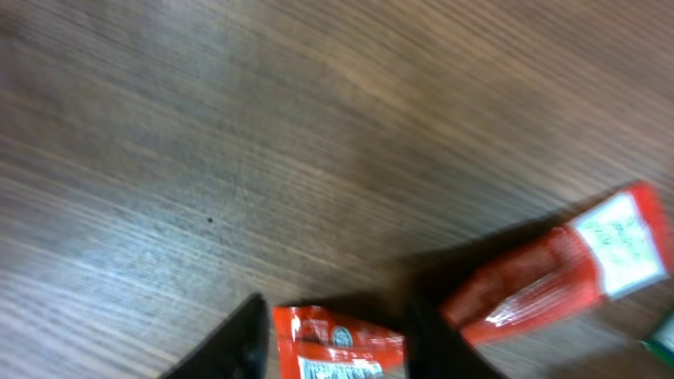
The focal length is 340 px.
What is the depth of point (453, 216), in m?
0.125
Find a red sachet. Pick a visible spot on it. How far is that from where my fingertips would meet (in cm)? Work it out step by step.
Where the fingertips would meet: pixel (334, 311), depth: about 9.5 cm
Red sachet: pixel (600, 257), depth: about 11.8 cm
Forward = object depth - fingertip depth = 11.8 - 9.5 = 2.3 cm
Right of the fingertips: about 9.3 cm
Down from the fingertips: about -1.0 cm
Total distance = sqrt(forward^2 + right^2 + down^2) = sqrt(2.3^2 + 9.3^2 + (-1.0)^2) = 9.6 cm
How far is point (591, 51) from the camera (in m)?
0.113
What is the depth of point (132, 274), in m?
0.130
